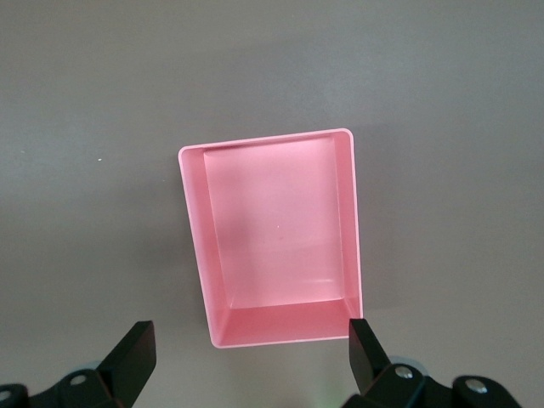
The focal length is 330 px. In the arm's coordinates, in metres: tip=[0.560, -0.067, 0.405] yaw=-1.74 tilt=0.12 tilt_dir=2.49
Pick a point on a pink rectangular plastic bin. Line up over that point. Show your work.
Pink rectangular plastic bin: at (277, 234)
Where the gripper would land: (278, 188)
Offset right in the picture ≈ -0.002 m
Offset up in the picture ≈ -0.083 m
Picture right, in the arm's axes = (cos(yaw), sin(yaw)) = (cos(-1.74), sin(-1.74)) = (-0.168, -0.986)
Picture up, in the arm's axes = (-sin(yaw), cos(yaw)) = (0.986, -0.168)
Move = offset right · picture right + offset up · picture up = -0.002 · (-0.168, -0.986) + (-0.083) · (0.986, -0.168) = (-0.082, 0.016) m
Target = tip + move = (0.560, -0.067) + (-0.082, 0.016) = (0.478, -0.051) m
Distance to move = √((-0.082)² + 0.016²) = 0.084 m
Lined up to begin with (within 0.02 m)? 0.084 ≥ 0.02, so no
